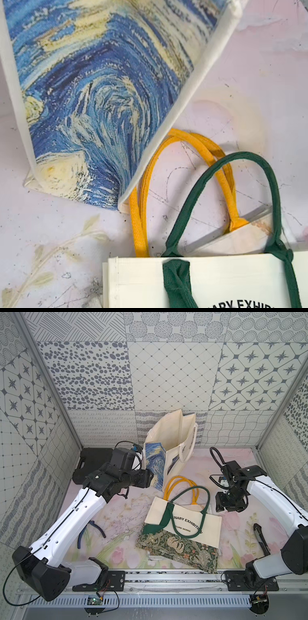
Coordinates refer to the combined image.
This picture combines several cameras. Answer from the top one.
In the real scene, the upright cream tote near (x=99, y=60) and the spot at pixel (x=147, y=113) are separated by 5.4 cm, point to point.
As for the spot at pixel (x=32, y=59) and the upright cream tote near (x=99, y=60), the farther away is the upright cream tote near (x=99, y=60).
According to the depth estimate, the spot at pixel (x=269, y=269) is 38.2 cm from the camera.
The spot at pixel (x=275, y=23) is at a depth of 63.9 cm.
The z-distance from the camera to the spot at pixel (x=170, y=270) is 32.7 cm.
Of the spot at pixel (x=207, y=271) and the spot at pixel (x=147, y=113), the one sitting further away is the spot at pixel (x=207, y=271).
